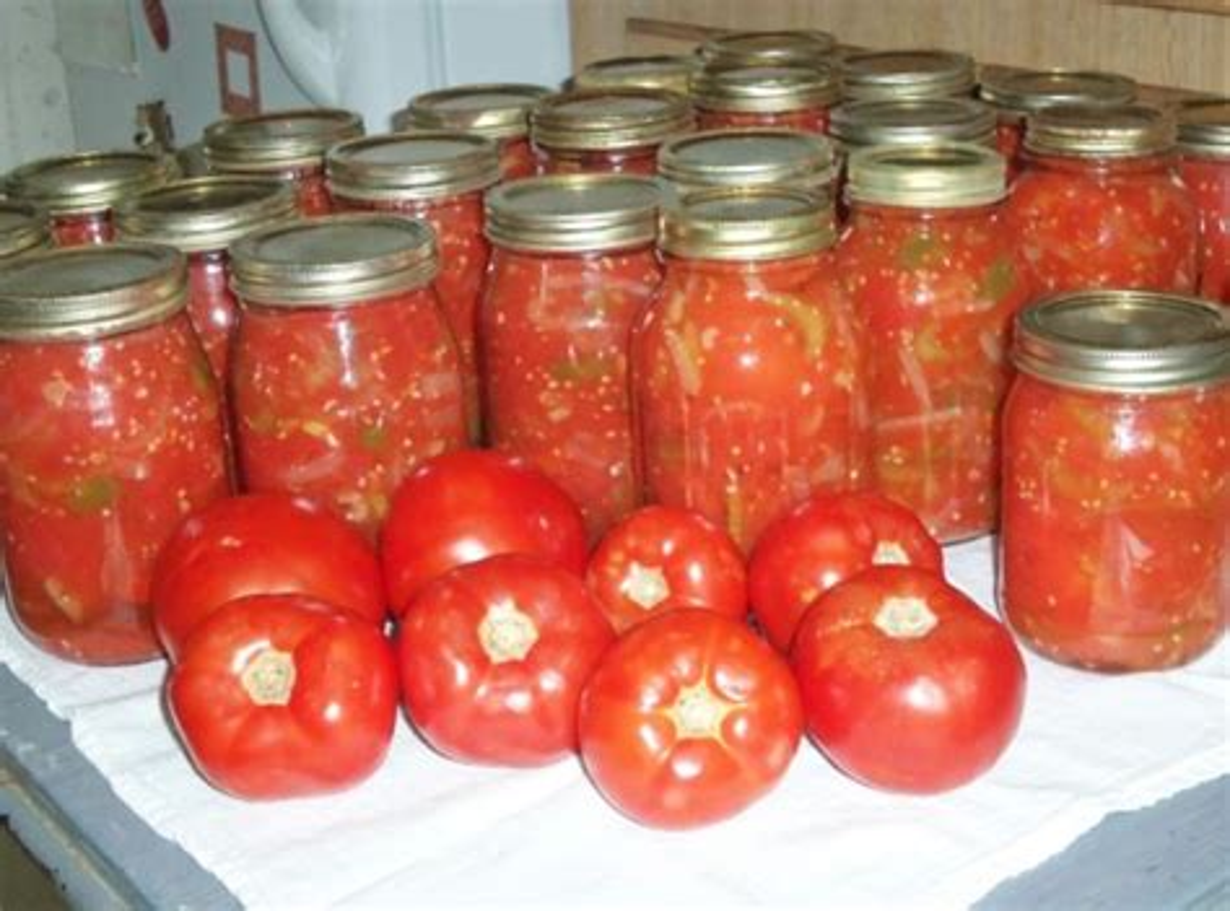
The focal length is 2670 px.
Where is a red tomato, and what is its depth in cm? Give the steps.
Position in the image: (906, 681)
Endpoints: (816, 603), (997, 756)
Apparent span = √((997 − 816)² + (756 − 603)²) = 237 px
Actual span ≈ 8.5 cm
Depth = focal length × actual span / apparent span = 2670 × 8.5 / 237 = 95.8 cm
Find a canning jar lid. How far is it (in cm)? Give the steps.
Position in the image: (333, 260)
Endpoints: (232, 271), (434, 250)
Apparent span = √((434 − 232)² + (271 − 250)²) = 203 px
Actual span ≈ 8.2 cm
Depth = focal length × actual span / apparent span = 2670 × 8.2 / 203 = 107.9 cm
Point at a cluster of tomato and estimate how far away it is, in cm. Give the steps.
Position in the image: (574, 644)
Endpoints: (154, 613), (1018, 668)
Apparent span = √((1018 − 154)² + (668 − 613)²) = 866 px
Actual span ≈ 31.8 cm
Depth = focal length × actual span / apparent span = 2670 × 31.8 / 866 = 98.0 cm
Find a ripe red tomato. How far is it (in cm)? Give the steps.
Position in the image: (284, 696)
Endpoints: (167, 696), (395, 699)
Apparent span = √((395 − 167)² + (699 − 696)²) = 228 px
Actual span ≈ 8.3 cm
Depth = focal length × actual span / apparent span = 2670 × 8.3 / 228 = 97.2 cm
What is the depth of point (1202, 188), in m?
1.194
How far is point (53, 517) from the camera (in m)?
1.071
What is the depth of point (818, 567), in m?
1.027
